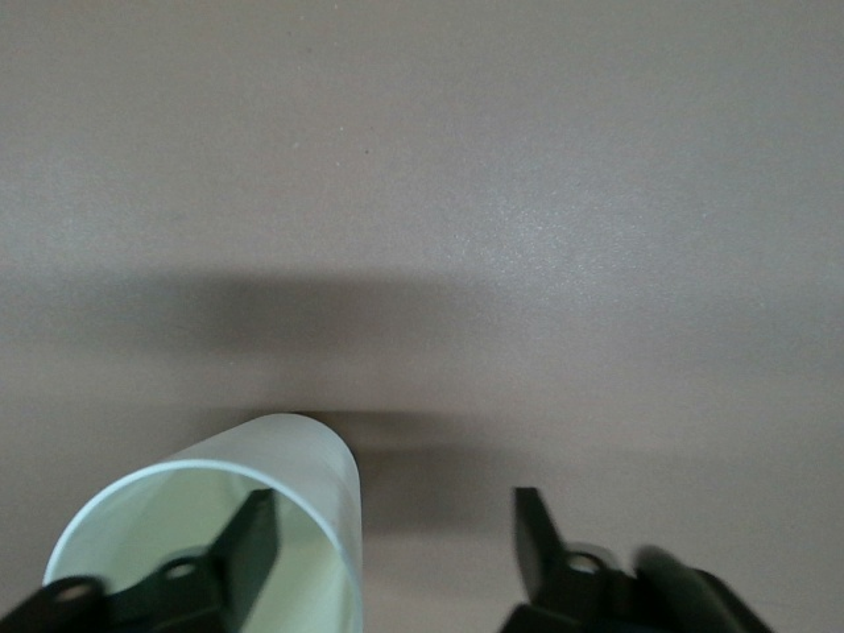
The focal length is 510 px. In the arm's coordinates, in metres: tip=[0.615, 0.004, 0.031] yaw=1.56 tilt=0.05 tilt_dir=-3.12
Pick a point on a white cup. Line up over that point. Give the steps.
White cup: at (168, 508)
Going straight down, the gripper lands at: (396, 466)
Gap right in the image ≈ -0.072 m
Gap up in the image ≈ 0.000 m
Image right, in the arm's axes = (cos(yaw), sin(yaw)) = (cos(1.56), sin(1.56)) = (0.011, 1.000)
Image up, in the arm's axes = (-sin(yaw), cos(yaw)) = (-1.000, 0.011)
Move = gap right × image right + gap up × image up = -0.072 × (0.011, 1.000) + 0.000 × (-1.000, 0.011) = (-0.001, -0.072) m
Goal = tip + move = (0.615, 0.004) + (-0.001, -0.072) = (0.614, -0.068) m
Length of the move = √((-0.001)² + (-0.072)²) = 0.072 m
Lined up to begin with (within 0.02 m)? 0.072 ≥ 0.02, so no
